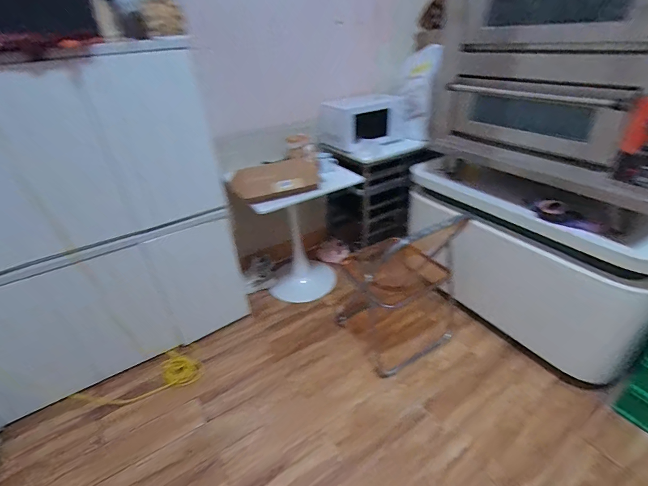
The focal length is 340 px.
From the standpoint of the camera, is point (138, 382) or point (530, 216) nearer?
point (530, 216)

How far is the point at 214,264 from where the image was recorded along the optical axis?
171.3 centimetres

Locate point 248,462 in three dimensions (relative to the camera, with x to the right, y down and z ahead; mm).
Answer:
(-288, 834, 1276)

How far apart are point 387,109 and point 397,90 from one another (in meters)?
0.276

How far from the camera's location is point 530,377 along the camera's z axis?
4.857 ft

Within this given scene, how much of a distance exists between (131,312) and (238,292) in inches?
20.84

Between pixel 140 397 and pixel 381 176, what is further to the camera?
pixel 381 176

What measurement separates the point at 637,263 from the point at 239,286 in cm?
174.3

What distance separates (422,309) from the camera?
183.9 centimetres

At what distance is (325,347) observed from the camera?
1702mm

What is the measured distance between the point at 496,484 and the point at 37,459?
66.44 inches

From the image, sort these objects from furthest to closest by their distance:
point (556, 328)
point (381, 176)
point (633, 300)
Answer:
point (381, 176)
point (556, 328)
point (633, 300)

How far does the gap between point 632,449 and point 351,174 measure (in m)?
1.566

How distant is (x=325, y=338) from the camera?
5.758ft

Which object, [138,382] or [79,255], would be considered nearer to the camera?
[79,255]

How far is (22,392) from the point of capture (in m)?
1.382

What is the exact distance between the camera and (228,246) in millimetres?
1711

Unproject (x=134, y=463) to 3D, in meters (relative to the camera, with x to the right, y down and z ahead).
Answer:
(-0.726, 0.848, 1.289)

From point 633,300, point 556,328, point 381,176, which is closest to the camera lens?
point 633,300

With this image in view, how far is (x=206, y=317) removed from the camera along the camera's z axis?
1789 millimetres

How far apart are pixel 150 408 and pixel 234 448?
1.429 feet

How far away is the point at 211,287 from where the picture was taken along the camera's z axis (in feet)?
5.774

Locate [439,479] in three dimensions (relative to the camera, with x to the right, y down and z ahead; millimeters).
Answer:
(407, 831, 1180)
